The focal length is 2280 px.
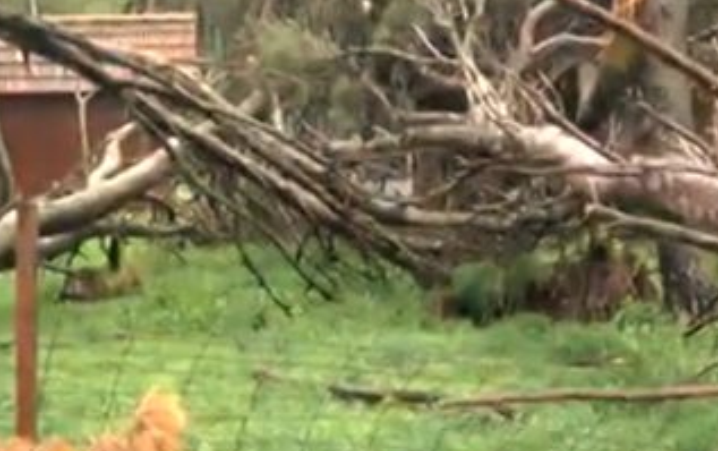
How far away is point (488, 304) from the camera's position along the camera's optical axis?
11517mm

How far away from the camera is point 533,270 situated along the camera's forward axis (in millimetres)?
11601

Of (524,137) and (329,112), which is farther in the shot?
(329,112)

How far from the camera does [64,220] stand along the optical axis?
27.4 ft

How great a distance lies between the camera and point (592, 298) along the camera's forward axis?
1157cm

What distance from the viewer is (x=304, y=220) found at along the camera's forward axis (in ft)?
17.3

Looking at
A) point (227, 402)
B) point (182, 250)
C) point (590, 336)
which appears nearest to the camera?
point (227, 402)

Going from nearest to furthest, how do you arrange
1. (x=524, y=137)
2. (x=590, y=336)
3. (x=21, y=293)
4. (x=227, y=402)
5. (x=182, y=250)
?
(x=21, y=293)
(x=524, y=137)
(x=227, y=402)
(x=590, y=336)
(x=182, y=250)

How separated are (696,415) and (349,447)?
1247 millimetres

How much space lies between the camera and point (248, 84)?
12.4 metres

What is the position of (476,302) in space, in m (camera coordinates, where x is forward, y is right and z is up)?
(11.48, 0.59, -0.39)

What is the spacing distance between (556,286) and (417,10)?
362cm

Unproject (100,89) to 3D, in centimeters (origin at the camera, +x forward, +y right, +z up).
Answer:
(491, -55, 29)

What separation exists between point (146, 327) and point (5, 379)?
6.97 ft

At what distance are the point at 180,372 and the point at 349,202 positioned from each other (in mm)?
4000

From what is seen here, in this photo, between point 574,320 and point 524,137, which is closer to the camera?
point 524,137

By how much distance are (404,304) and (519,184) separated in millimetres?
2511

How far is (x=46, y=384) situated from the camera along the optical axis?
838 centimetres

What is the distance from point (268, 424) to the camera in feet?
26.6

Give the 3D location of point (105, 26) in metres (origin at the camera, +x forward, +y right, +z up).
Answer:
(14.62, -1.62, 1.27)

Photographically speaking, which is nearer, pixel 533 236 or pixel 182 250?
pixel 533 236

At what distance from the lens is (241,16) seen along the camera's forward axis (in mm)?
18061

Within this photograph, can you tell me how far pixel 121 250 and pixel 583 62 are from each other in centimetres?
279
